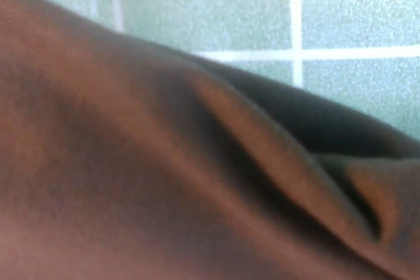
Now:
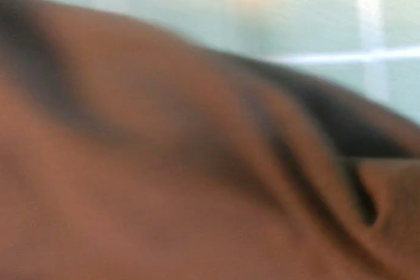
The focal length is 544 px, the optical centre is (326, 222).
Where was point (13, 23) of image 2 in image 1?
out of view
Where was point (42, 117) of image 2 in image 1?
out of view
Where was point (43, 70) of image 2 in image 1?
out of view
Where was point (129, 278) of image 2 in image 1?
out of view
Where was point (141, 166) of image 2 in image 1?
out of view
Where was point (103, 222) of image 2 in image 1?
out of view
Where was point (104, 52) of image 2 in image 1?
out of view
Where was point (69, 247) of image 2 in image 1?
out of view
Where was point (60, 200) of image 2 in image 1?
out of view
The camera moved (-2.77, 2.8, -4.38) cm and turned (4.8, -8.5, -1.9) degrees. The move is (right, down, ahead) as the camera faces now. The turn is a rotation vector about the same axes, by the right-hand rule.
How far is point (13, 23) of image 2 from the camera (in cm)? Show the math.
Match in image 1: out of view, so can't triangulate
Estimated depth ≈ 20.6 cm
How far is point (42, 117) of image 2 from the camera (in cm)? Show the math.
Match in image 1: out of view, so can't triangulate
Estimated depth ≈ 20.9 cm
